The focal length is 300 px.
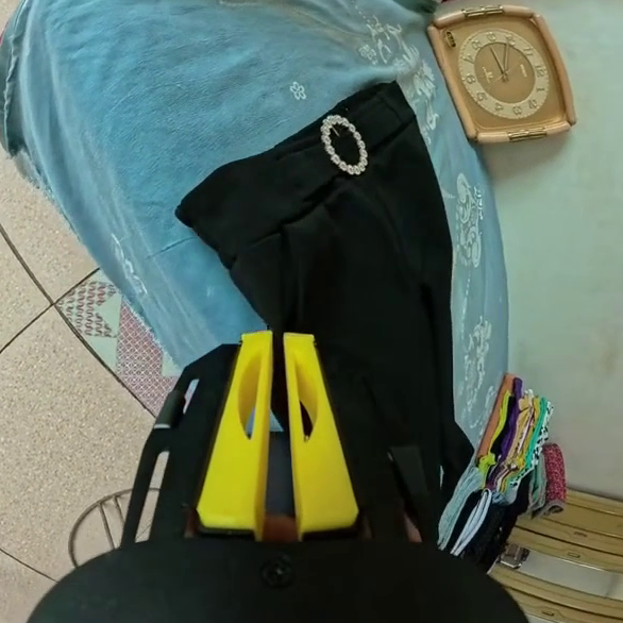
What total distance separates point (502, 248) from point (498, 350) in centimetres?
42.9

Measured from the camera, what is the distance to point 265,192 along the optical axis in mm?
265

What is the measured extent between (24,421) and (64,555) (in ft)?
1.59

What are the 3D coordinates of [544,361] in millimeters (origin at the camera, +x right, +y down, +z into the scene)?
(1211, 219, 1272)

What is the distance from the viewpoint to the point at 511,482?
114.7 centimetres

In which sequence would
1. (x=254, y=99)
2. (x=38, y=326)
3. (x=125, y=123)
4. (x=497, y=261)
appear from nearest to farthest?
(x=125, y=123) < (x=254, y=99) < (x=38, y=326) < (x=497, y=261)

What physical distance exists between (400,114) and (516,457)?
1.36 metres

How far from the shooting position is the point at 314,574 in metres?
0.04

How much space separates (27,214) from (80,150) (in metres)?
0.58

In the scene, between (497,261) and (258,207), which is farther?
(497,261)

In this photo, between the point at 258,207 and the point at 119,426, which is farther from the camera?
the point at 119,426

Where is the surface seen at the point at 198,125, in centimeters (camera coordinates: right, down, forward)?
(-9.6, -17.0, 23.0)

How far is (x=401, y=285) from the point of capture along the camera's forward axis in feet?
1.40

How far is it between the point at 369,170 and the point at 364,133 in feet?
0.19

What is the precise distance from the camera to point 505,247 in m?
1.12

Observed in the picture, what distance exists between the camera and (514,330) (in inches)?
51.31

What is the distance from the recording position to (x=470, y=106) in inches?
29.70

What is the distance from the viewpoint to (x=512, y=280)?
1.17 metres

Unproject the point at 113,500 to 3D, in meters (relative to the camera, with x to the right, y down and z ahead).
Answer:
(-0.581, 0.551, 0.640)

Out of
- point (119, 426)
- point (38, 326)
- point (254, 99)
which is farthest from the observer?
point (119, 426)

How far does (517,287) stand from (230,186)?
1.36 meters

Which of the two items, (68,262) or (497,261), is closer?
(68,262)

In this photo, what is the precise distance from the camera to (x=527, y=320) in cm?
122.7
